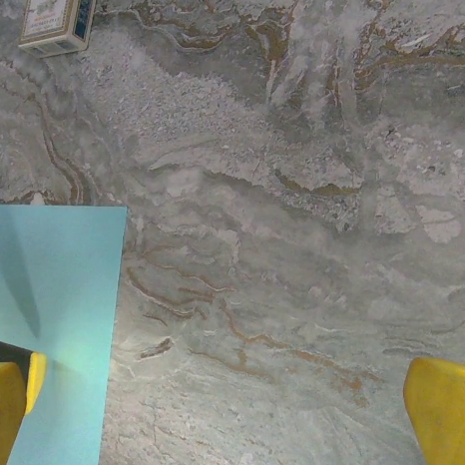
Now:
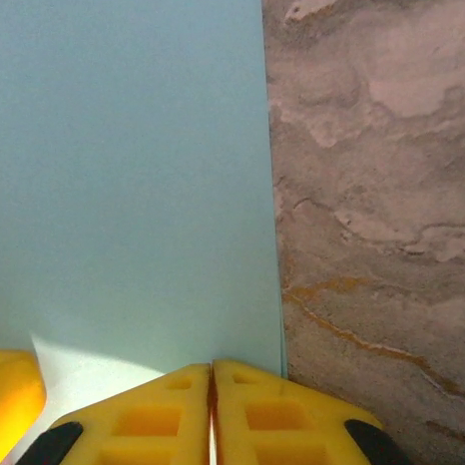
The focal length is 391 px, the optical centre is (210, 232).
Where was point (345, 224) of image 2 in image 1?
[160, 228]
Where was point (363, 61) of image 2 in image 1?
[165, 182]
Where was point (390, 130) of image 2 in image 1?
[171, 200]
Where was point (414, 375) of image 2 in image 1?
[175, 273]
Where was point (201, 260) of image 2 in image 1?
[115, 245]
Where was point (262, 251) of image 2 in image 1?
[136, 240]
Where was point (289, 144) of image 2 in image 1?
[147, 205]
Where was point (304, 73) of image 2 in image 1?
[152, 184]
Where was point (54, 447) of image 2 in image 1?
on the gripper
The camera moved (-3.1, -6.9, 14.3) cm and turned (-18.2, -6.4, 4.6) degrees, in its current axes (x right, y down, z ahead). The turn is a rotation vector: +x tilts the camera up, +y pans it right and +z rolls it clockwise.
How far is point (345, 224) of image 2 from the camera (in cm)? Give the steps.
In image 1: (160, 228)
Lens distortion: small
Without the rotation = (160, 228) rotated by (18.2, 6.4, -4.6) degrees = (197, 102)
Shift in x = 197 − 345 = -148 px
Pixels from centre = 197 − 210 = -13 px
Depth = (focal length × move right − pixels from centre × move ahead) ÷ shift = (391 × (-3.1) − (-13) × 14.3) ÷ (-148) = (-1212.1 − (-185.9)) ÷ (-148) = -1026.2 ÷ (-148) = 6.9 cm
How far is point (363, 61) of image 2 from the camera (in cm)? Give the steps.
In image 1: (165, 182)
Lens distortion: small
Without the rotation = (165, 182) rotated by (18.2, 6.4, -4.6) degrees = (197, 49)
Shift in x = 197 − 363 = -166 px
Pixels from centre = 197 − 210 = -13 px
Depth = (focal length × move right − pixels from centre × move ahead) ÷ shift = (391 × (-3.1) − (-13) × 14.3) ÷ (-166) = (-1212.1 − (-185.9)) ÷ (-166) = -1026.2 ÷ (-166) = 6.2 cm
